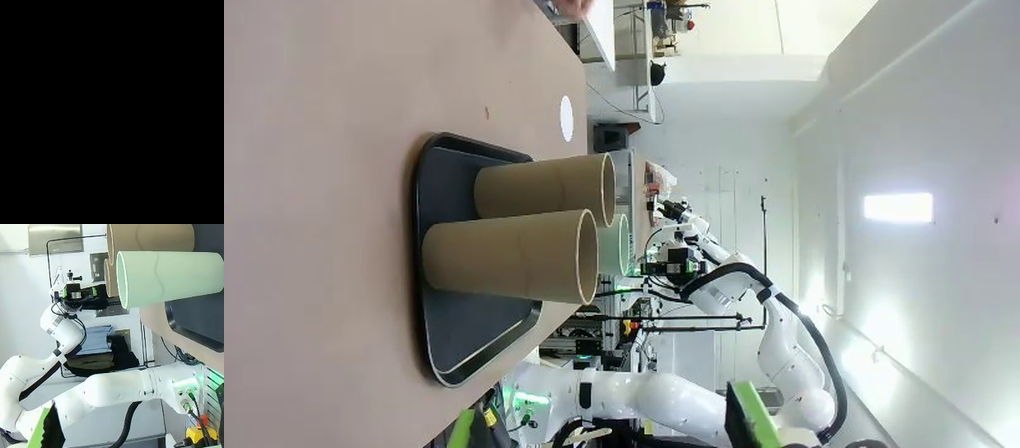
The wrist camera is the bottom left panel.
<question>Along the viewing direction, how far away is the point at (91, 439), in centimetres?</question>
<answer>roughly 443.2 centimetres</answer>
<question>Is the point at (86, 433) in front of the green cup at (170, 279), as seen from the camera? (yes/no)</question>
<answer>no</answer>
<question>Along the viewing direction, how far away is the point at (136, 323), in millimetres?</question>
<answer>roughly 4367 millimetres</answer>
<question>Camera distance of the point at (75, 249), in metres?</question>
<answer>roughly 4.137 metres</answer>
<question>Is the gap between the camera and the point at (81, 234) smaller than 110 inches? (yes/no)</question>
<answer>no</answer>
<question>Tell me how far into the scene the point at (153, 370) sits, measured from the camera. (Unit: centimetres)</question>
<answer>roughly 98.1 centimetres</answer>
